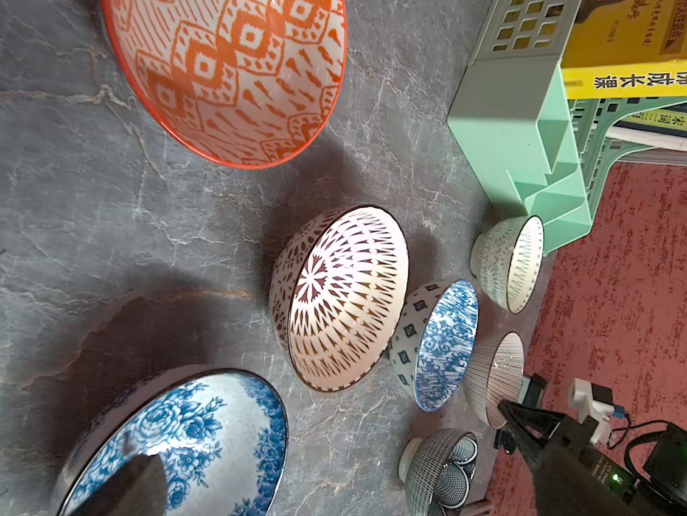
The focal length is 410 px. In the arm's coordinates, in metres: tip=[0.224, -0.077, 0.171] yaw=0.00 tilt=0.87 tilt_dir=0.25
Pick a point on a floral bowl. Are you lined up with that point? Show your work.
Floral bowl: pixel (204, 445)
Where the gripper would land if lowered vertically: (95, 286)
Gap right in the image ~ 0.038 m
Gap up in the image ~ -0.103 m
Image right, in the arm's axes = (cos(yaw), sin(yaw)) = (cos(0.00), sin(0.00)) = (1.000, 0.000)
Image up, in the arm's axes = (-sin(yaw), cos(yaw)) = (0.000, 1.000)
Move = gap right * image right + gap up * image up = 0.038 * (1.000, 0.000) + (-0.103) * (0.000, 1.000) = (0.038, -0.103) m
New position = tip + move = (0.224, -0.077) + (0.038, -0.103) = (0.262, -0.180) m
Distance to move = sqrt(0.038**2 + (-0.103)**2) = 0.110 m
Lined up (within 0.02 m)? 0.110 >= 0.02, so no
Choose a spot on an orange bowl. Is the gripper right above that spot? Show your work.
Orange bowl: pixel (224, 16)
Where the gripper would land if lowered vertically: (95, 286)
Gap right in the image ~ 0.075 m
Gap up in the image ~ 0.120 m
Image right, in the arm's axes = (cos(yaw), sin(yaw)) = (cos(0.00), sin(0.00)) = (1.000, 0.000)
Image up, in the arm's axes = (-sin(yaw), cos(yaw)) = (0.000, 1.000)
Move = gap right * image right + gap up * image up = 0.075 * (1.000, 0.000) + 0.120 * (0.000, 1.000) = (0.075, 0.120) m
New position = tip + move = (0.224, -0.077) + (0.075, 0.120) = (0.299, 0.043) m
Distance to move = sqrt(0.075**2 + 0.120**2) = 0.142 m
Lined up (within 0.02 m)? 0.142 >= 0.02, so no
